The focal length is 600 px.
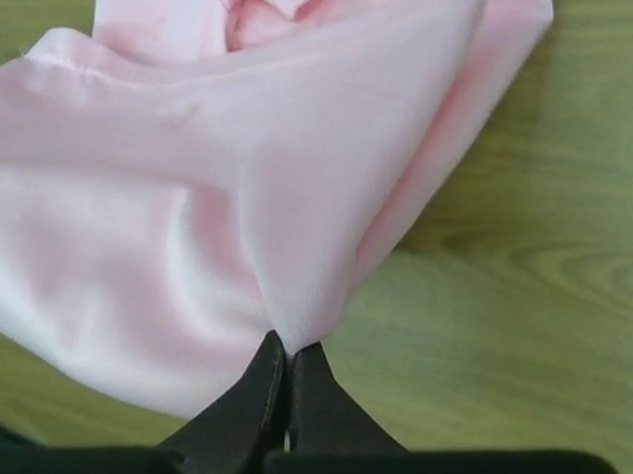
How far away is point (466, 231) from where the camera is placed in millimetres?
268

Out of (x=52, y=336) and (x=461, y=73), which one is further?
(x=461, y=73)

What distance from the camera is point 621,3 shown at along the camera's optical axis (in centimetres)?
23.7

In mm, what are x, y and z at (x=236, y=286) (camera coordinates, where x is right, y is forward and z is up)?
(-23, 171, -14)

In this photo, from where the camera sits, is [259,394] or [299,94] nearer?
[259,394]

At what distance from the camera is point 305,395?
0.099m

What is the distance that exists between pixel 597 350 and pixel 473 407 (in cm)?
6.0

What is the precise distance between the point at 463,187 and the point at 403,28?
7.5cm

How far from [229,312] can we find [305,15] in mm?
169

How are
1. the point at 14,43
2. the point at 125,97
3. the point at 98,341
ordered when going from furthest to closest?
the point at 14,43, the point at 125,97, the point at 98,341

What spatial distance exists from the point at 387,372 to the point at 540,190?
0.111 meters

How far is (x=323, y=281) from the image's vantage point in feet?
0.510

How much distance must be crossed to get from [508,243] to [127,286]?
6.40 inches

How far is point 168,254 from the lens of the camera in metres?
0.187

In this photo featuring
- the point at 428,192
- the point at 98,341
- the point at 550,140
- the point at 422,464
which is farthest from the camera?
the point at 550,140

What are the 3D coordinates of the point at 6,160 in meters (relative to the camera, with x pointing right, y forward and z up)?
(-0.116, 0.223, 0.029)

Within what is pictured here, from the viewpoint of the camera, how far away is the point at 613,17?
23.9 cm

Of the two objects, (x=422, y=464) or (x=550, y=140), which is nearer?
(x=422, y=464)

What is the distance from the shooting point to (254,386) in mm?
104

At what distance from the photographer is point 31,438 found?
1.299 feet

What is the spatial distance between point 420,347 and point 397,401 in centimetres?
3.0

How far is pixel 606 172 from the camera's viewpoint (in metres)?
0.243

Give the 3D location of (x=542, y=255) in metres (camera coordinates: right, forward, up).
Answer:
(0.097, 0.255, -0.008)
